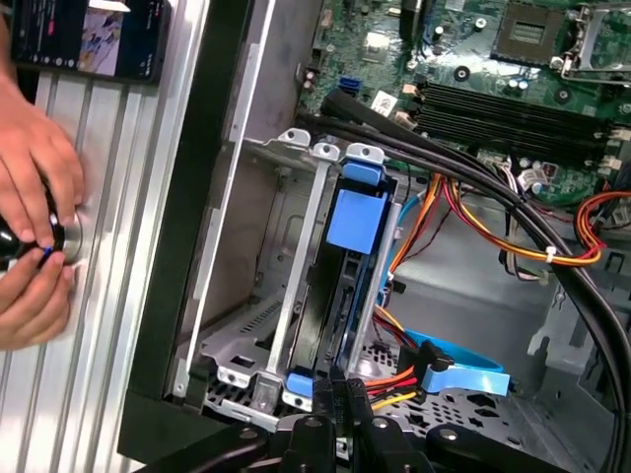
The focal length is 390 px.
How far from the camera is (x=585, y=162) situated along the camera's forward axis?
0.930ft

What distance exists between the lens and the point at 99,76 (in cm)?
36.2

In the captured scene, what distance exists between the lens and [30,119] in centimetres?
35.4

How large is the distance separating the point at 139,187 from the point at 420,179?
0.261 metres

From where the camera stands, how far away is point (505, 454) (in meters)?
0.097

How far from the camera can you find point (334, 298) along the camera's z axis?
18.9cm

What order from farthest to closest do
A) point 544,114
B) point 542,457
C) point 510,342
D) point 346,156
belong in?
point 510,342 > point 544,114 > point 542,457 > point 346,156

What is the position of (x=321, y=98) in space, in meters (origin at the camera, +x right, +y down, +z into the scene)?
(0.005, -0.117, 0.317)

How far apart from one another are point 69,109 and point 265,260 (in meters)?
0.250

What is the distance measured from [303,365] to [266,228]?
0.174 metres

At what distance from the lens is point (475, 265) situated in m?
0.324

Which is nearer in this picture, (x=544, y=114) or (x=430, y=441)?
(x=430, y=441)

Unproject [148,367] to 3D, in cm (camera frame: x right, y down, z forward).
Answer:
(-8.0, 6.1, 18.6)

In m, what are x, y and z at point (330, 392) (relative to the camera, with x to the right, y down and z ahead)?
(0.005, 0.055, 0.141)

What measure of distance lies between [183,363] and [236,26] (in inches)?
6.21

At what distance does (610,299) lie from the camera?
0.249 m

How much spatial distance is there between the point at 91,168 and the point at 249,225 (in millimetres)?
201

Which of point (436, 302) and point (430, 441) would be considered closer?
point (430, 441)

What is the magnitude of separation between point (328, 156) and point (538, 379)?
0.886 feet

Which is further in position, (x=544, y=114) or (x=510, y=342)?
(x=510, y=342)

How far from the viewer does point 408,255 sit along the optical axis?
333 millimetres

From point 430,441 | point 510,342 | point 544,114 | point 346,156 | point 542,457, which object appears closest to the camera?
point 430,441

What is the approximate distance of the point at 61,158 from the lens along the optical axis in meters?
0.360
